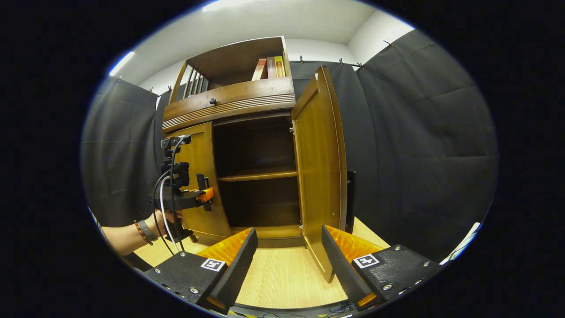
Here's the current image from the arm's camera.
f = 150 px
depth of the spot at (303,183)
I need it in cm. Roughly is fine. Approx. 43 centimeters
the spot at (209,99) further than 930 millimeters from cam No
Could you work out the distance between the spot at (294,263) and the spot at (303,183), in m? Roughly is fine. Approx. 0.37 meters
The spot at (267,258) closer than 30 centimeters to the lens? No
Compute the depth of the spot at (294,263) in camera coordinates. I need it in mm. Approx. 421 millimeters
